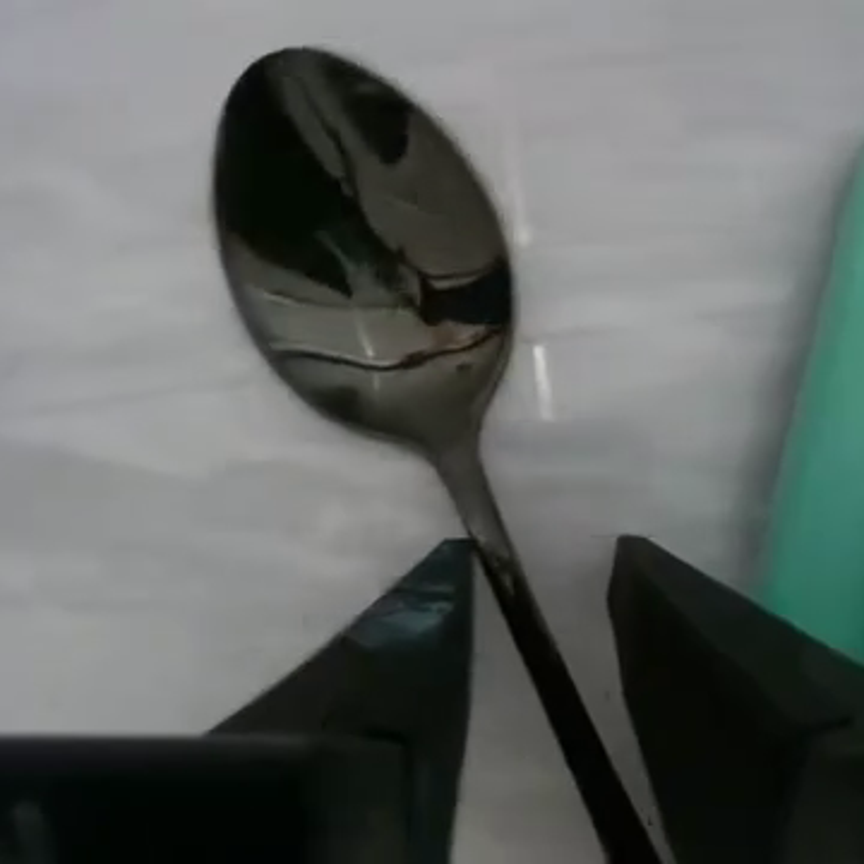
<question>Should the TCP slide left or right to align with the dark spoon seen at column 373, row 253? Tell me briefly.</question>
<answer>The dark spoon seen at column 373, row 253 is positioned to the gripper's left.</answer>
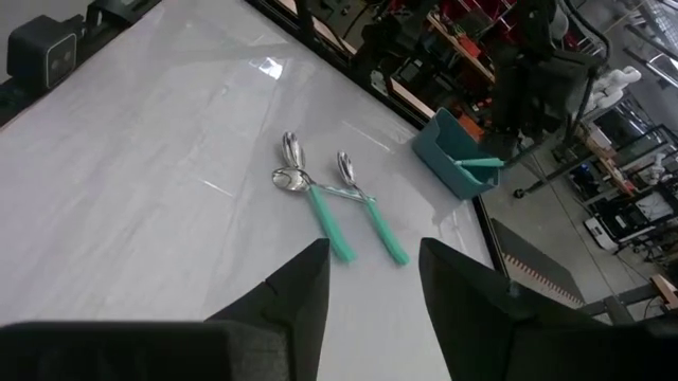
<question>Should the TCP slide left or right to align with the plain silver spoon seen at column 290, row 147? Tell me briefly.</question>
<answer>The plain silver spoon seen at column 290, row 147 is positioned to the gripper's left.</answer>
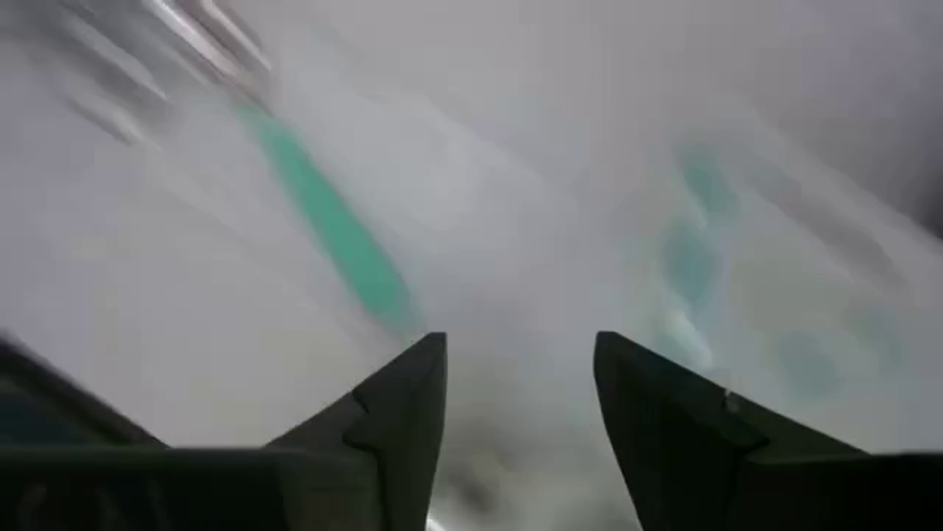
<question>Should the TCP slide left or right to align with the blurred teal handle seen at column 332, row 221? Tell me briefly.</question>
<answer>The blurred teal handle seen at column 332, row 221 is positioned to the gripper's left.</answer>
